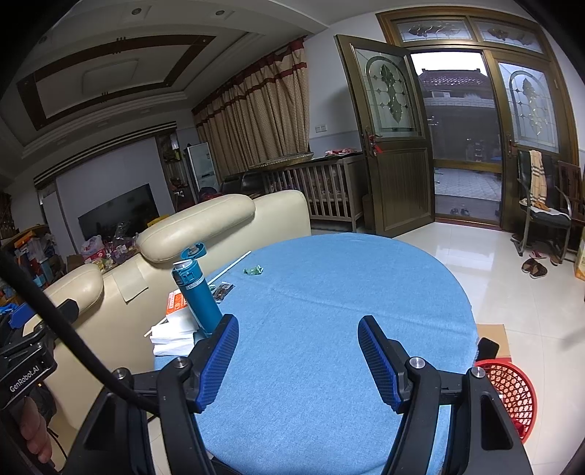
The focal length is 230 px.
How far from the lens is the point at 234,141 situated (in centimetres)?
359.5

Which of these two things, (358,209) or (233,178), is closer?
(358,209)

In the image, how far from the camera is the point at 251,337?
0.500m

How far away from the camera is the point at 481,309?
40.78 inches

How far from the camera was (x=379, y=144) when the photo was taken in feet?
5.603

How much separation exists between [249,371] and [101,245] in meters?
2.672

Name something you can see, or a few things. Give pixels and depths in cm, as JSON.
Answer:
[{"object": "green wrapper", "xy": [253, 270], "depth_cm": 78.5}]

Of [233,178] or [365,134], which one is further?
[233,178]

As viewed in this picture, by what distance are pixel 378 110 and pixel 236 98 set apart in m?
2.722

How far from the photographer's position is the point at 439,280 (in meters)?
0.526

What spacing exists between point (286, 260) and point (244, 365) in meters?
0.455

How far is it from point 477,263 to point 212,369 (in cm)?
205.8

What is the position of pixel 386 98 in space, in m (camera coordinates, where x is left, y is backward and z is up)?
(-0.859, -1.601, 1.502)

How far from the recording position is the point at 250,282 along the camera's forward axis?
0.734 metres

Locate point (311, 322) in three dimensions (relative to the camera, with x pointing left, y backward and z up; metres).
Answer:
(-0.039, -0.512, -0.150)

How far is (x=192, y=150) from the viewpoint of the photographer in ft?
12.733

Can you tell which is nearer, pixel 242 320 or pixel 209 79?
pixel 242 320

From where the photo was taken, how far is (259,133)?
10.633ft
